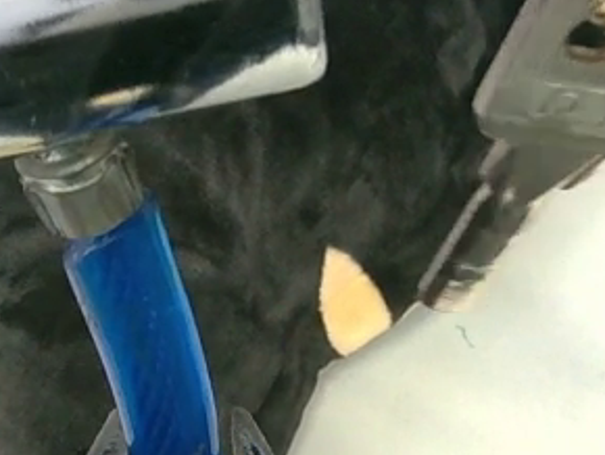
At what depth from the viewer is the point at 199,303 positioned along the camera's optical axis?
0.36m

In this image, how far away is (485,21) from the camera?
442mm

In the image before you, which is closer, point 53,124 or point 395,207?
point 53,124

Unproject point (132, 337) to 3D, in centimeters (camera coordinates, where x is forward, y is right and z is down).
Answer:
(9.2, -2.0, 1.3)

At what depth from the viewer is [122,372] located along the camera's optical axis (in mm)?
94

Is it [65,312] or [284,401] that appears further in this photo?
[284,401]

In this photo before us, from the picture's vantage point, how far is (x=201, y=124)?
357mm

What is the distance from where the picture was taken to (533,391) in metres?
0.43

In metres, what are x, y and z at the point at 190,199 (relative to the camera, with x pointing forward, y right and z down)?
(0.352, -0.049, -0.012)

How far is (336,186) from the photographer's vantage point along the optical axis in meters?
0.39

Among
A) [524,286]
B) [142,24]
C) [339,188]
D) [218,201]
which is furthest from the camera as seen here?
[524,286]

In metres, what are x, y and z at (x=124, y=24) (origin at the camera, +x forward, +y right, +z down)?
(0.070, -0.015, -0.017)

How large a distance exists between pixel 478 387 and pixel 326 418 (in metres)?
0.08

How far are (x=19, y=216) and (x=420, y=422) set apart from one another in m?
0.23

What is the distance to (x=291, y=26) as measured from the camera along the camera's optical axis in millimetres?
73

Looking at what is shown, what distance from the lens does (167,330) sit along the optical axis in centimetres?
9.3

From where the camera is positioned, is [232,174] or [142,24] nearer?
[142,24]

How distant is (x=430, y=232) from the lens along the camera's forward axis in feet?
1.41

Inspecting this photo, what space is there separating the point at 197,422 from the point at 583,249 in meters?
0.43

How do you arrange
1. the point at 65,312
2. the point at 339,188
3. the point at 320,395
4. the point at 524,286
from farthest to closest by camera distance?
1. the point at 524,286
2. the point at 320,395
3. the point at 339,188
4. the point at 65,312

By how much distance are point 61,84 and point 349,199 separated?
330 millimetres

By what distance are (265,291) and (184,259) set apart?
0.05m
